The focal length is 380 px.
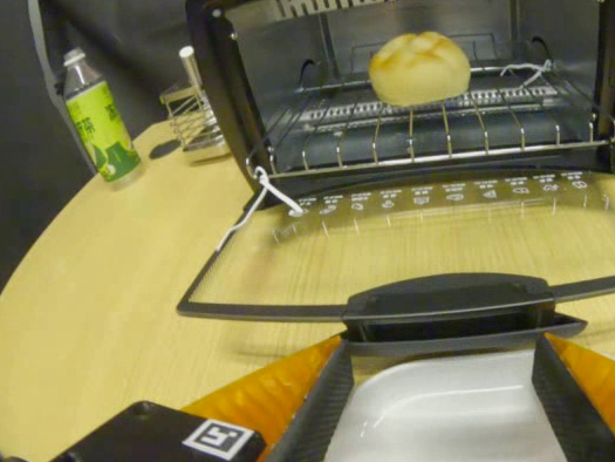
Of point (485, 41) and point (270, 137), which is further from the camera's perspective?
point (485, 41)

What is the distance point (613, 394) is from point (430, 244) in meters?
0.159

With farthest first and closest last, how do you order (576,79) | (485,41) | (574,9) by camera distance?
(485,41)
(576,79)
(574,9)

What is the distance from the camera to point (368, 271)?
22.2cm

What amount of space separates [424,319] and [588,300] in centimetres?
9.3

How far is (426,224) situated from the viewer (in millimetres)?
241

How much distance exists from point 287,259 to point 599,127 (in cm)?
22.9

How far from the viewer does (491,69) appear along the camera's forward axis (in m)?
0.315

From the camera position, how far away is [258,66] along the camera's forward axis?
0.247m

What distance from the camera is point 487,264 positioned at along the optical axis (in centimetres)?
19.5

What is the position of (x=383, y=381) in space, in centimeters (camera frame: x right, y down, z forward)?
(2.7, 7.2, 14.8)

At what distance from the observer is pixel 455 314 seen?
0.136 metres

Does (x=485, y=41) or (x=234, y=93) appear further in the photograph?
(x=485, y=41)

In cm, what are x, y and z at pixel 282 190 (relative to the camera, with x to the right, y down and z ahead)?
(-1.8, -3.1, 26.2)

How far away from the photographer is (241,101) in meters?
0.239

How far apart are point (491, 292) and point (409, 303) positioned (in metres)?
0.033

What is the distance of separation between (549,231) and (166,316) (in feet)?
0.843

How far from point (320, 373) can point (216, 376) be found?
0.308 ft

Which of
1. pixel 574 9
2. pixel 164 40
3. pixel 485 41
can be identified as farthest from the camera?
pixel 164 40

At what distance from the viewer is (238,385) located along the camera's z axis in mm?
117

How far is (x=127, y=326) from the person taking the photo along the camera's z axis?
0.247 m

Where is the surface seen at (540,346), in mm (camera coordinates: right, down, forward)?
(83, 53, 119)

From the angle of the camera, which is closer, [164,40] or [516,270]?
[516,270]
